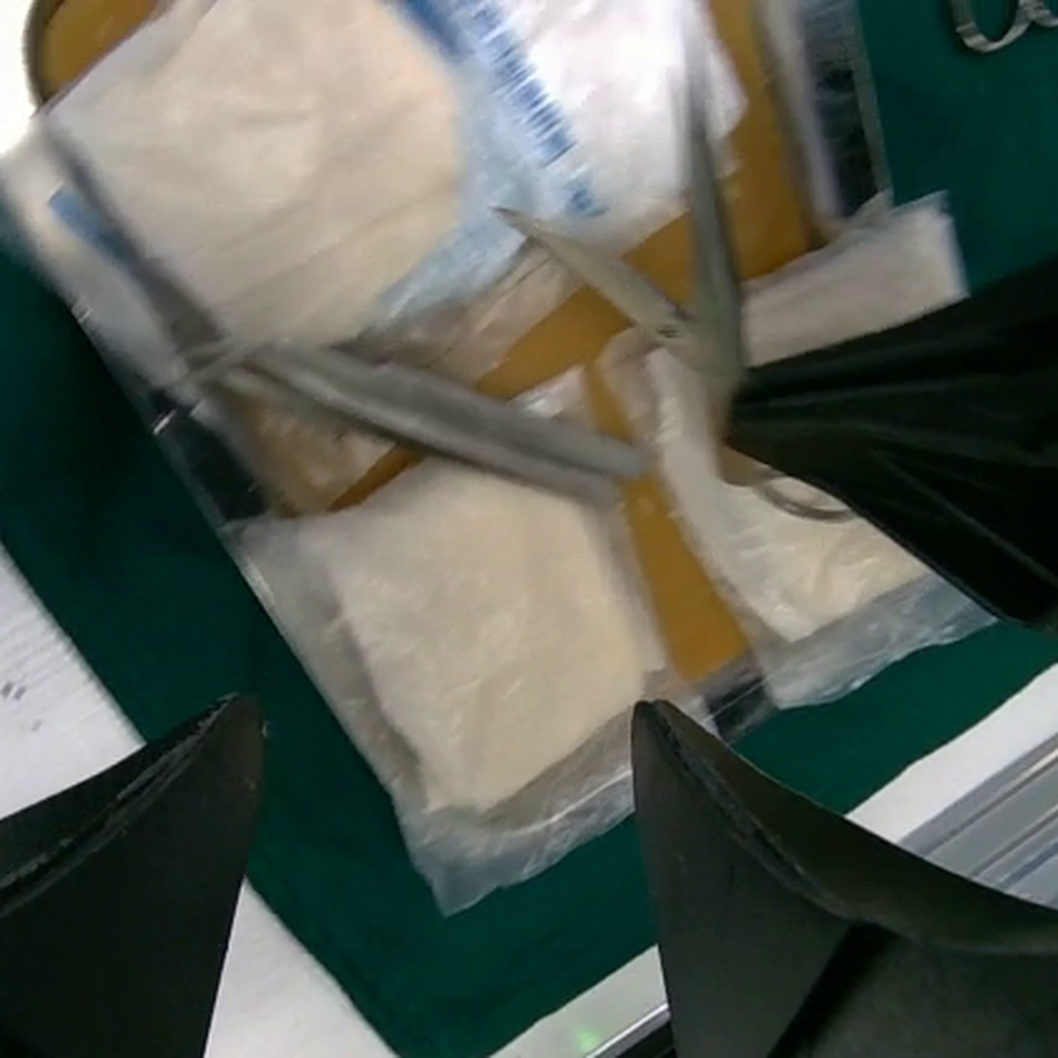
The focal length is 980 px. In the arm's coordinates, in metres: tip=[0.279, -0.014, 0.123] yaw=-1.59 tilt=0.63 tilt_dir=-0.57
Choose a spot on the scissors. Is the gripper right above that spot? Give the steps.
Scissors: pixel (704, 336)
Going straight down, the gripper lands at: (331, 554)
Gap right in the picture: about 0.095 m
Gap up in the picture: about 0.047 m
Picture right, in the arm's axes = (cos(yaw), sin(yaw)) = (cos(-1.59), sin(-1.59)) = (-0.019, -1.000)
Picture up, in the arm's axes = (-sin(yaw), cos(yaw)) = (1.000, -0.019)
Move = gap right * picture right + gap up * picture up = 0.095 * (-0.019, -1.000) + 0.047 * (1.000, -0.019) = (0.045, -0.096) m
Target = tip + move = (0.279, -0.014) + (0.045, -0.096) = (0.324, -0.110) m
Length of the move = sqrt(0.045^2 + (-0.096)^2) = 0.106 m
Lined up (within 0.02 m)? 0.106 >= 0.02, so no
